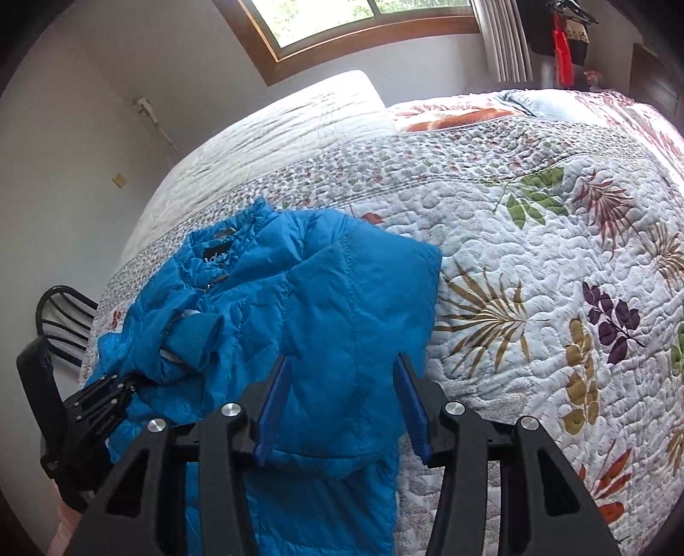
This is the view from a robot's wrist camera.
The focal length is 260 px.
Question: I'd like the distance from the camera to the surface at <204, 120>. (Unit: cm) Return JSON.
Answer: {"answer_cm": 131.6}

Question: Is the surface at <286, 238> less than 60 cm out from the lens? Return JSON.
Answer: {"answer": true}

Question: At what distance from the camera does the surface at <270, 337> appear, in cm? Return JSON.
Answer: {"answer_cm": 19.0}

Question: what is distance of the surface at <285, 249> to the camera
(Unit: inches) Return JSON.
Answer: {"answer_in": 10.8}

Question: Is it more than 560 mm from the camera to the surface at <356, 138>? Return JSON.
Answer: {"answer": false}

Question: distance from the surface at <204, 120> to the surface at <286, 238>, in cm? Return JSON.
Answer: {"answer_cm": 173.4}

